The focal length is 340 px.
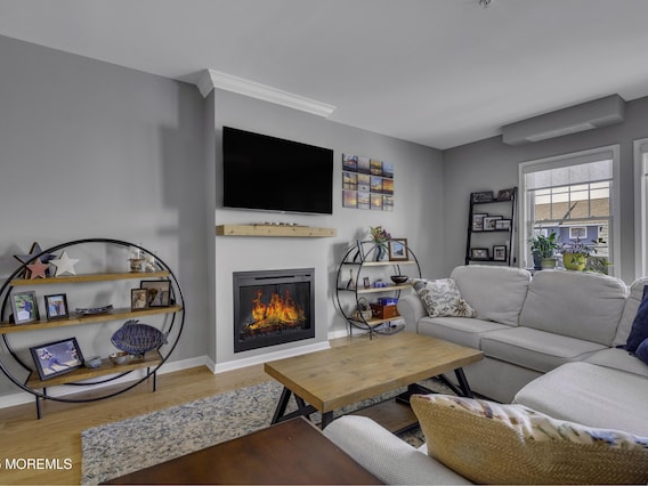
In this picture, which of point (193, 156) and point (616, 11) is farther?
point (193, 156)

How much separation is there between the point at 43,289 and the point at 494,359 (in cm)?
332

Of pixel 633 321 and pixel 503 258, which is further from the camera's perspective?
pixel 503 258

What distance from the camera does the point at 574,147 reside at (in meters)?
3.91

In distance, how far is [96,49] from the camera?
103 inches

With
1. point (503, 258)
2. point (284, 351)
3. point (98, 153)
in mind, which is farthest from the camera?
point (503, 258)

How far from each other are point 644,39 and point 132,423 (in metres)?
4.36

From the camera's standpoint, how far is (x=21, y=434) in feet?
6.83

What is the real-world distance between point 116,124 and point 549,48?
136 inches

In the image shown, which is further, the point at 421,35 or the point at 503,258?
the point at 503,258

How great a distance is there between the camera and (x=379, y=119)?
4041 millimetres

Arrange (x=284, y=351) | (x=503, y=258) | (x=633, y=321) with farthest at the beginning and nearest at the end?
1. (x=503, y=258)
2. (x=284, y=351)
3. (x=633, y=321)

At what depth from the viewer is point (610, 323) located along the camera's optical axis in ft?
7.56

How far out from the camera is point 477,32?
2397mm

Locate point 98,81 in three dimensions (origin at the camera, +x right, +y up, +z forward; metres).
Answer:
(-1.81, 1.30, 2.76)

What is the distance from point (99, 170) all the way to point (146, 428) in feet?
6.48

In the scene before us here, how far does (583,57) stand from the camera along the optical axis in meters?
2.70

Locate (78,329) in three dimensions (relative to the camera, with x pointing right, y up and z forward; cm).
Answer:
(-189, -66, 264)

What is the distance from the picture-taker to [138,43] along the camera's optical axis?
99.5 inches

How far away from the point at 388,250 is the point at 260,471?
3778 millimetres

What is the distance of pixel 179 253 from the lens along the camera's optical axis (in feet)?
10.2

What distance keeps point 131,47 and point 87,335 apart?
223cm

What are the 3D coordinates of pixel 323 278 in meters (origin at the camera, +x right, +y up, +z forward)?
(0.00, -0.40, 3.74)
